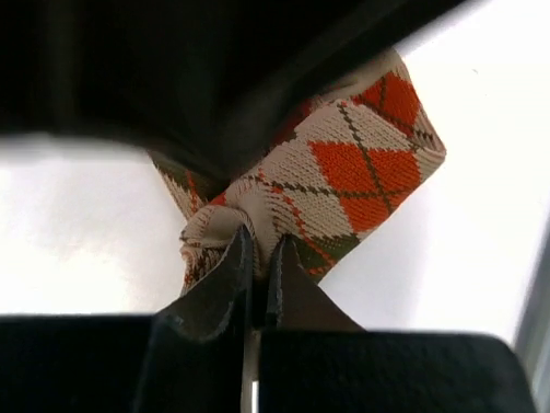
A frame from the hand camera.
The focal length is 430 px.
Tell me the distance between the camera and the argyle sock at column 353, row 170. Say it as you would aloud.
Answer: Six inches
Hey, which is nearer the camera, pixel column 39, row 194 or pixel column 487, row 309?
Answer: Pixel column 39, row 194
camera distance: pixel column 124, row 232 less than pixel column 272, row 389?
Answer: No
